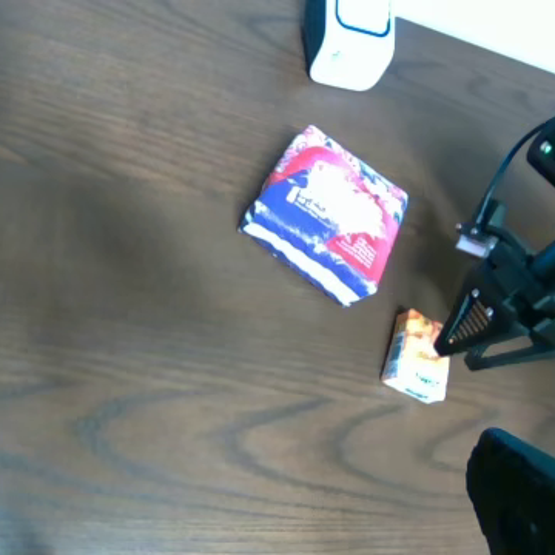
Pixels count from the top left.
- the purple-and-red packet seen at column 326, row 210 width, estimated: 13.5 cm
